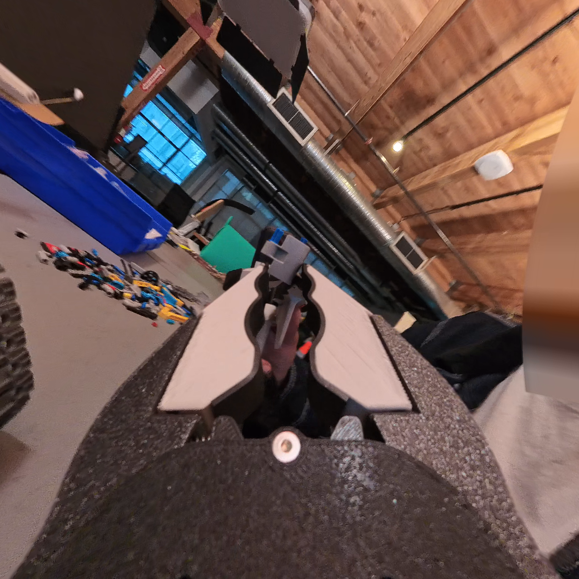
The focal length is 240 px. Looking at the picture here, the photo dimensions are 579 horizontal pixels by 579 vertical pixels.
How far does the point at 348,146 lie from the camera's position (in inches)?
157.08

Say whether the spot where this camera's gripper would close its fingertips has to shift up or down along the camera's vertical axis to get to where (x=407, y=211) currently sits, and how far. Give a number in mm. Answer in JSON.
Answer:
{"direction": "up", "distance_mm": 1338}

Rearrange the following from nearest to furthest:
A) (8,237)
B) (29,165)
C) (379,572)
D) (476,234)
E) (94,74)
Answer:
(379,572) → (8,237) → (94,74) → (29,165) → (476,234)

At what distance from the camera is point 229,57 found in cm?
309.7

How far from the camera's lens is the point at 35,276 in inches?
10.09

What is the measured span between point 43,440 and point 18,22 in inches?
17.56

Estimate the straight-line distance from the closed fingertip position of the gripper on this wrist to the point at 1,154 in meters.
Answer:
0.581

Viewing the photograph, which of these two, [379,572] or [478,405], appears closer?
[379,572]

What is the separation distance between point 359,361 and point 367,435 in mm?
20

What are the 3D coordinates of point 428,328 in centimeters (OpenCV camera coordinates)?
(27.2, 7.6, 47.4)

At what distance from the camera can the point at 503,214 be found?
10.036ft

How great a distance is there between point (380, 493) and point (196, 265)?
115.5cm

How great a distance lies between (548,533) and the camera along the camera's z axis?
18.4 cm

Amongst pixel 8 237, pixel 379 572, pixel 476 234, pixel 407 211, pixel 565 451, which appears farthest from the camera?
pixel 407 211

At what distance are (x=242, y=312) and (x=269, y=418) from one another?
28.9cm

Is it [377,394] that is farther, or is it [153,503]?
[377,394]

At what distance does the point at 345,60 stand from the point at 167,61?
257.7cm

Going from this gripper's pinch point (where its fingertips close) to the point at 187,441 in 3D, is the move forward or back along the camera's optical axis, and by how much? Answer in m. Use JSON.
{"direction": "back", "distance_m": 0.097}

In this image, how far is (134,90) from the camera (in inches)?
135.62

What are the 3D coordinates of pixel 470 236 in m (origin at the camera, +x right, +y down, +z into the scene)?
(2.762, -0.810, 3.698)

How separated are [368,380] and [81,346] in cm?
26.8

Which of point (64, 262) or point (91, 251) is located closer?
point (64, 262)

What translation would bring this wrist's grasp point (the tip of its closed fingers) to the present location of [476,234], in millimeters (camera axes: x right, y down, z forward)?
(2787, -804, 3459)

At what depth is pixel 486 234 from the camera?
3.471 meters

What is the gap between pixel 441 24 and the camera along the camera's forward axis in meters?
1.784

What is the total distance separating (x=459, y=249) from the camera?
3.757m

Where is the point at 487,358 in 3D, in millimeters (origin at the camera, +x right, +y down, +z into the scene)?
(287, 100, 353)
